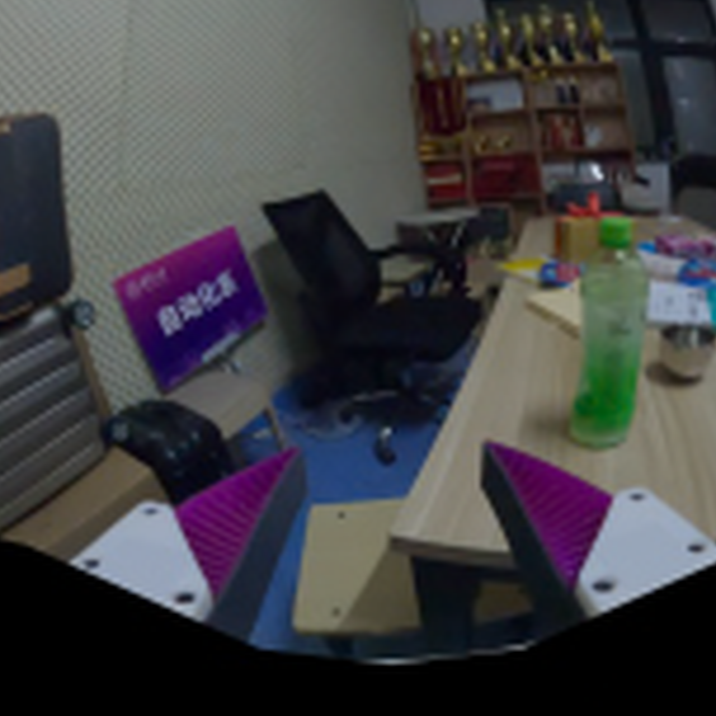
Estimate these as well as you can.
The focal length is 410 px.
(1) Where in the image can you see a green translucent bottle?
Solution: column 610, row 336
(2) Is the black office chair at pixel column 350, row 275 nearer the camera than the surface at column 143, row 176, or is it the reverse?
Solution: the surface at column 143, row 176
(3) Point to the purple sign, then give the depth in m.
Solution: column 195, row 303, 1.38 meters
(4) Could you figure out which of the surface at column 426, row 200 and the surface at column 256, row 82 is farther away?
Solution: the surface at column 426, row 200
(5) Check whether the surface at column 200, row 511 lies at a greater depth than the surface at column 280, row 261.
Solution: no
